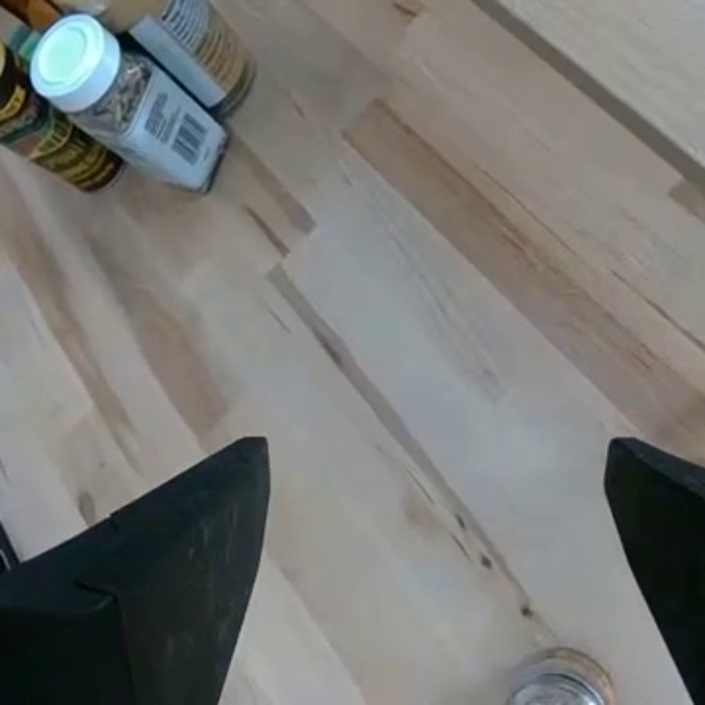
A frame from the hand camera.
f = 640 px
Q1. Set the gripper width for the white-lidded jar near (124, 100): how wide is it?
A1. 4.8 cm.

